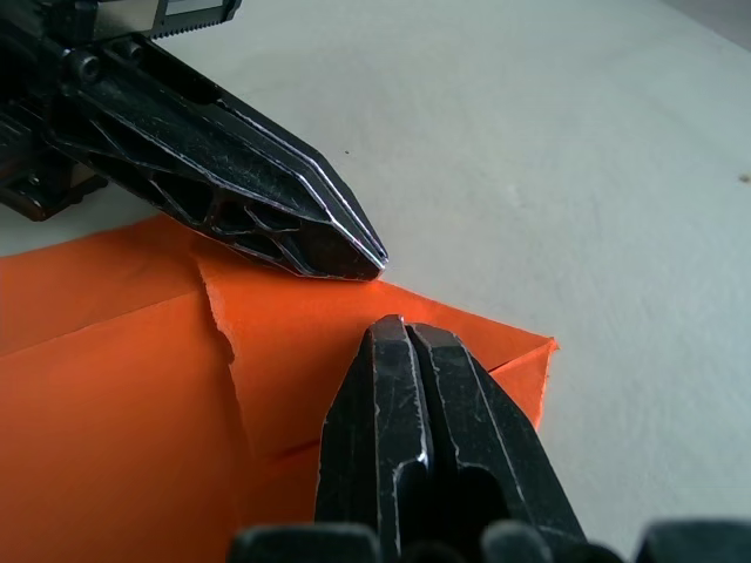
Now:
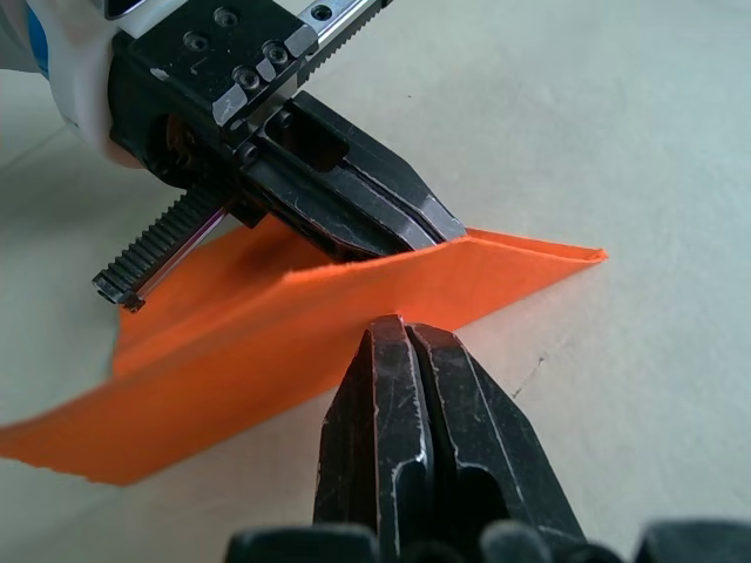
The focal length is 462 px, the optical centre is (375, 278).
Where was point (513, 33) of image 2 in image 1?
[474, 90]
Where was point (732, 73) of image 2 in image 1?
[703, 205]
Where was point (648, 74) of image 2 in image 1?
[619, 183]
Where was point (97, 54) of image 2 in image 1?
out of view
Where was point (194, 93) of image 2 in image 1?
moved
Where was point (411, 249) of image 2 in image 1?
moved
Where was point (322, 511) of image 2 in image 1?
on the gripper
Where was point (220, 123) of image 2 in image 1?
moved
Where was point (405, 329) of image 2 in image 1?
on the gripper
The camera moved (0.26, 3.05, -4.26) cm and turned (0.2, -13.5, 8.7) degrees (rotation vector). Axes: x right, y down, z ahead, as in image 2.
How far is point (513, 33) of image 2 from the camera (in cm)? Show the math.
In image 1: (474, 90)
Lens distortion: small
With the camera's turn undone = (474, 90) rotated by (-0.2, 13.5, -8.7) degrees = (562, 55)
Disparity in x = 562 − 513 = 49 px
Pixels from centre = 562 − 375 = 187 px
Depth = (focal length × move right − pixels from centre × move ahead) ÷ disparity = (462 × 0.26 − 187 × (-4.26)) ÷ 49 = (120.12 − (-796.62)) ÷ 49 = 916.74 ÷ 49 = 18.7 cm
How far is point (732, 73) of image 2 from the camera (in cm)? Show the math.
In image 1: (703, 205)
Lens distortion: small
With the camera's turn undone = (703, 205) rotated by (-0.2, 13.5, -8.7) degrees = (883, 120)
Disparity in x = 883 − 732 = 151 px
Pixels from centre = 883 − 375 = 508 px
Depth = (focal length × move right − pixels from centre × move ahead) ÷ disparity = (462 × 0.26 − 508 × (-4.26)) ÷ 151 = (120.12 − (-2164.08)) ÷ 151 = 2284.2 ÷ 151 = 15.1 cm
